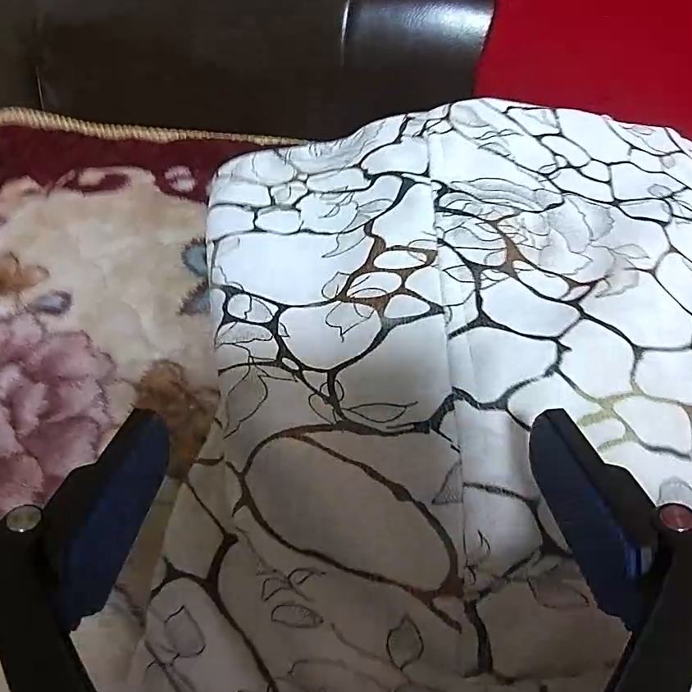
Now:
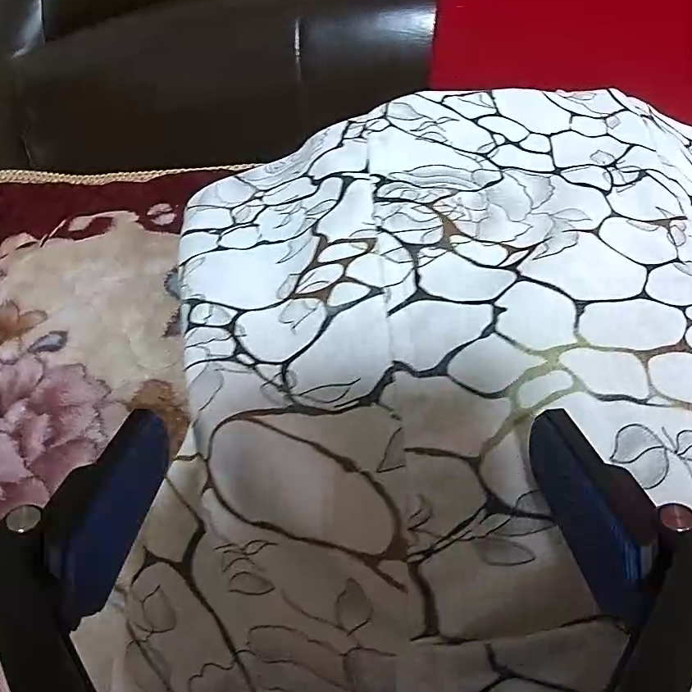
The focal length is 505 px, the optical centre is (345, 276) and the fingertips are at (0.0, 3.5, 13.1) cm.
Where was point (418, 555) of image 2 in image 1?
[475, 594]
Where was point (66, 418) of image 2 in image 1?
[65, 391]
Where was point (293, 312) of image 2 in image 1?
[341, 316]
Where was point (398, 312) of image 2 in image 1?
[460, 336]
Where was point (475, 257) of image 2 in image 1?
[538, 288]
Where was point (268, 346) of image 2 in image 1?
[313, 350]
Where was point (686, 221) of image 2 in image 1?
out of view
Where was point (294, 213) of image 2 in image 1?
[343, 205]
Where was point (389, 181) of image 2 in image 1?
[451, 190]
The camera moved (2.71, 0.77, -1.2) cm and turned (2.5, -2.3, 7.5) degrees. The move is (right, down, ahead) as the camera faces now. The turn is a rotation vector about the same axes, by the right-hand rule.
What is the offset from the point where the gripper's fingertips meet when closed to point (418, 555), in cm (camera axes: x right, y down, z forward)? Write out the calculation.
Same point in image 1: (475, 594)
Lens distortion: too large to triangulate
Estimated depth ≈ 10.7 cm
Right of the camera ≈ 1.8 cm
Down from the camera ≈ 6.7 cm
Offset = (right, down, depth) − fingertips = (1.8, 6.7, 10.7) − (0.0, 3.5, 13.1) = (1.8, 3.2, -2.4) cm
If I closed now, would that point be between the fingertips? no
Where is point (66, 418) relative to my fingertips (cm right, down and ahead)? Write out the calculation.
Same point in image 1: (65, 391)
Lens distortion: too large to triangulate
Estimated depth ≈ 22.6 cm
Right of the camera ≈ -14.5 cm
Down from the camera ≈ 7.4 cm
Offset = (right, down, depth) − fingertips = (-14.5, 7.4, 22.6) − (0.0, 3.5, 13.1) = (-14.5, 3.9, 9.5) cm
If I closed now, would that point be between the fingertips? no
